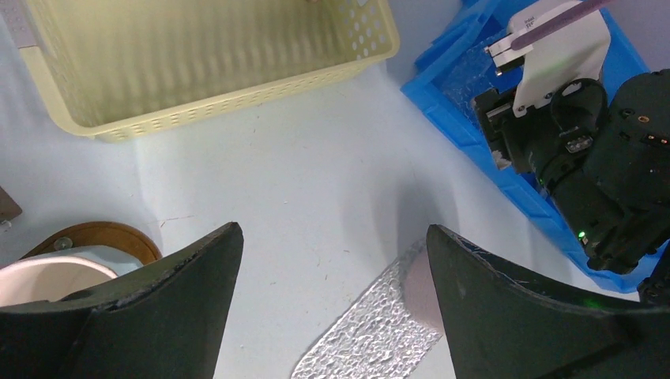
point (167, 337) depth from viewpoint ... 8cm.
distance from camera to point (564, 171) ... 24cm.
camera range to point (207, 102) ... 26cm.
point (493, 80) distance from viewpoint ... 49cm.
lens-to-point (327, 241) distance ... 38cm.
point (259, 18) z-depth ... 37cm.
